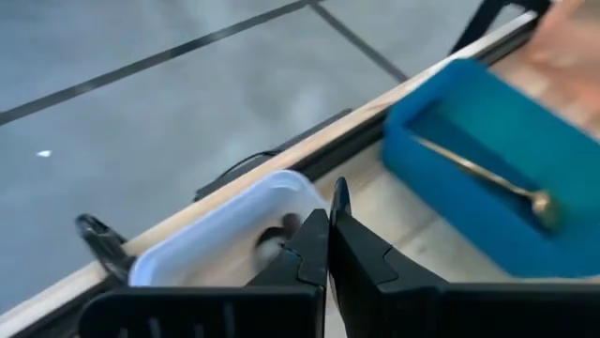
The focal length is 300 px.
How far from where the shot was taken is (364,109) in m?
0.33

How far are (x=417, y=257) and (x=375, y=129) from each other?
13.3 centimetres

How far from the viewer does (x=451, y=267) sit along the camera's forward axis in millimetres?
260

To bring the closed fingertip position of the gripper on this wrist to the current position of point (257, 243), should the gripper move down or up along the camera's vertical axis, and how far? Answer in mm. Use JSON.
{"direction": "down", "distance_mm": 40}

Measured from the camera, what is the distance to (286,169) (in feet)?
0.92

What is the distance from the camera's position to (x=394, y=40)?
5.848 feet

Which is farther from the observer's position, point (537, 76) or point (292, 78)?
point (292, 78)

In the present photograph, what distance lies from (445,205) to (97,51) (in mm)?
1885

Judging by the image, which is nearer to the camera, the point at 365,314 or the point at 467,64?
the point at 365,314

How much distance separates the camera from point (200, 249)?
232mm

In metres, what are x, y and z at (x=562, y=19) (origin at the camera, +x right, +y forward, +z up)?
(0.305, 0.354, 0.179)

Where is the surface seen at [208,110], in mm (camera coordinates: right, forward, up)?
(-439, 1429, 289)

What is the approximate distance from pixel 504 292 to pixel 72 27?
220.3 cm

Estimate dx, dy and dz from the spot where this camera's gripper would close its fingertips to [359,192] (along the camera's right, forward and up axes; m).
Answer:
(0.045, 0.181, 0.000)

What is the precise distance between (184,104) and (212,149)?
11.67 inches

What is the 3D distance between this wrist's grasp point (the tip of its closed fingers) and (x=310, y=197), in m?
0.11

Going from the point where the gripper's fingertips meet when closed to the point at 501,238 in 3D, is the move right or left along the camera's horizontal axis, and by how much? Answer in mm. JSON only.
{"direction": "right", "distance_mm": 144}

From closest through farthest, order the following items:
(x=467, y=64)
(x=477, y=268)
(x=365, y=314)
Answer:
(x=365, y=314)
(x=477, y=268)
(x=467, y=64)

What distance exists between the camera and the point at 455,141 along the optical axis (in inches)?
12.99

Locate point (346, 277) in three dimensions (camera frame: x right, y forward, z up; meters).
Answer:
(0.012, 0.079, -0.028)

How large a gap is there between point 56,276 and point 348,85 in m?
1.46

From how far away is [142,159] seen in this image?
1.28 meters

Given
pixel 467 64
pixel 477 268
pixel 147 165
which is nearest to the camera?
pixel 477 268

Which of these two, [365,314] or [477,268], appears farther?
[477,268]

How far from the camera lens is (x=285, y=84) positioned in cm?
154.3

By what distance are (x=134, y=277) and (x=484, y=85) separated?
0.35 metres

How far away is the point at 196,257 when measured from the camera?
0.769 ft
